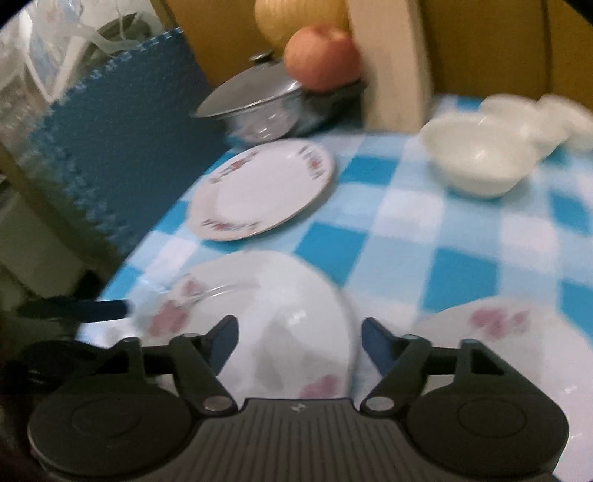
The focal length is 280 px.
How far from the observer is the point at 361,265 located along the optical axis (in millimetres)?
206

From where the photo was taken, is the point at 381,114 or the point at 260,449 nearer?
the point at 260,449

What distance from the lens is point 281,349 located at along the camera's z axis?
0.17 m

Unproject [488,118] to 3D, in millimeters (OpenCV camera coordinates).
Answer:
(197, -144, 209)

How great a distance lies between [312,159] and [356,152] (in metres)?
0.05

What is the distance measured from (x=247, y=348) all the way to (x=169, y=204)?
2.175 feet

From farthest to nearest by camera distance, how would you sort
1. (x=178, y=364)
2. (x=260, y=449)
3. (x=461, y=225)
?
(x=461, y=225)
(x=178, y=364)
(x=260, y=449)

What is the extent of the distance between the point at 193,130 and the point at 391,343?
0.80 m

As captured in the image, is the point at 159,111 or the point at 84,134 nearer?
the point at 84,134

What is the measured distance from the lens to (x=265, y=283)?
0.683ft

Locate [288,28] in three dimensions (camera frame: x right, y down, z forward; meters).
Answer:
(-0.013, -0.291, 0.262)

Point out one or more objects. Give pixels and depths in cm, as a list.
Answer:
- pink-flowered deep plate (266, 314): 19.3 cm

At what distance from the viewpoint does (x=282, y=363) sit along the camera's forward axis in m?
0.17

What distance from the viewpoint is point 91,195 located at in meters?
0.52

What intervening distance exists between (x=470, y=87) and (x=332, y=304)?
419 mm

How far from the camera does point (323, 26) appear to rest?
214 mm

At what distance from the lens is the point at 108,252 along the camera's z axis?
640mm

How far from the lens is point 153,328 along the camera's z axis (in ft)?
0.71
